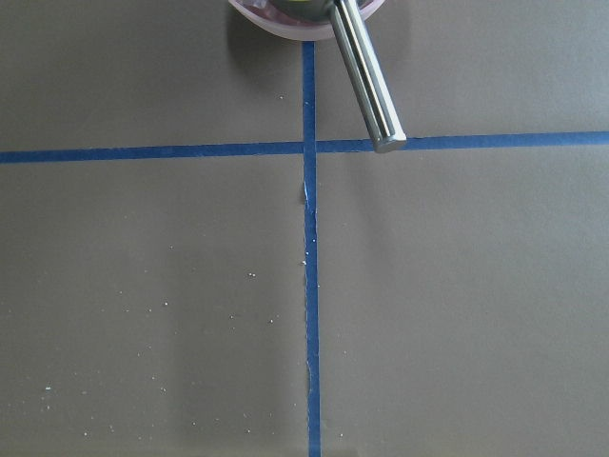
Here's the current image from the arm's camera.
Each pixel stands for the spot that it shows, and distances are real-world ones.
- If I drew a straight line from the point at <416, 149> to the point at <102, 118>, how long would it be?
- Approx. 26.5 cm.
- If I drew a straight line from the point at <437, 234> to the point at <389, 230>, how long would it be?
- Approx. 3.8 cm.
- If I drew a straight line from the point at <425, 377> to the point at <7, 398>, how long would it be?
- Approx. 36.2 cm.
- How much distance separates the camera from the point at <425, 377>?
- Approx. 35.6 cm.
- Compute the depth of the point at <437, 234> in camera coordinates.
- Approx. 35.4 cm.
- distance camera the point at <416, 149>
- Approx. 35.5 cm.
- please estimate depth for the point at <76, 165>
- Approx. 37.7 cm.
